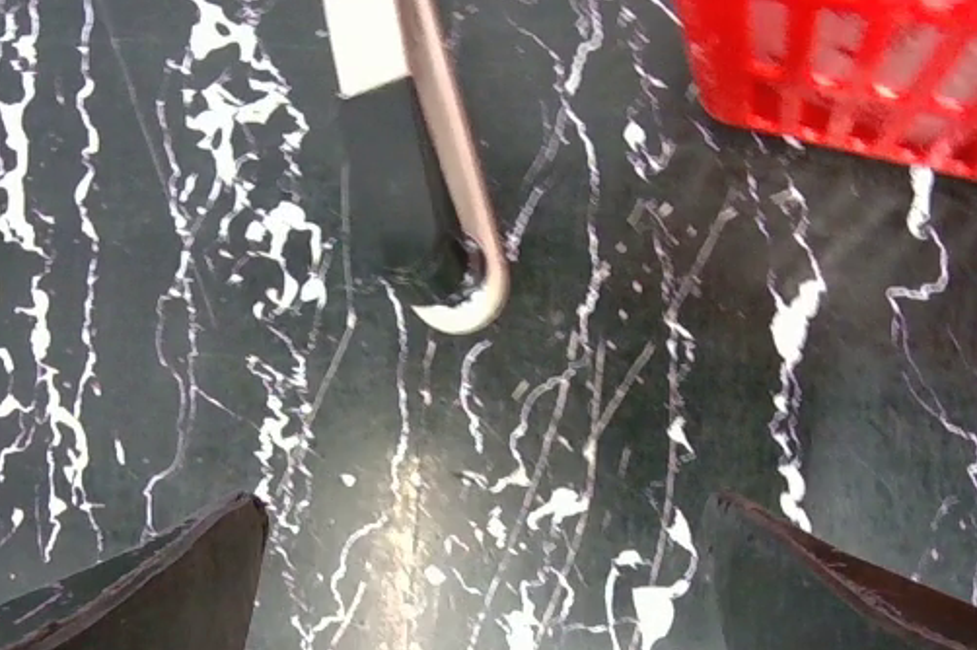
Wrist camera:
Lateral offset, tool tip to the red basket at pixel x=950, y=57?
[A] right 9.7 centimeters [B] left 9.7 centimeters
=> A
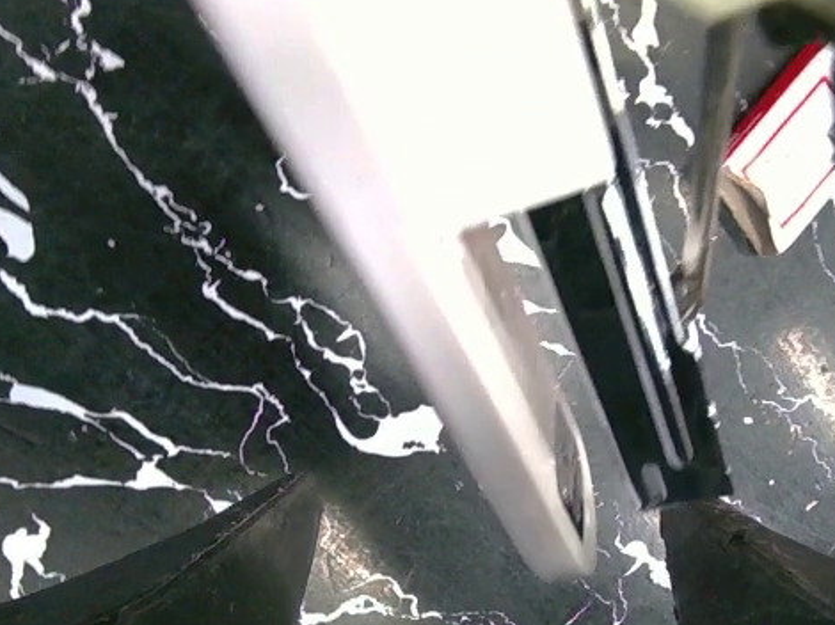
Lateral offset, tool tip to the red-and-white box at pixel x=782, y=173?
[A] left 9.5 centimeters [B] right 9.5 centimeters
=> B
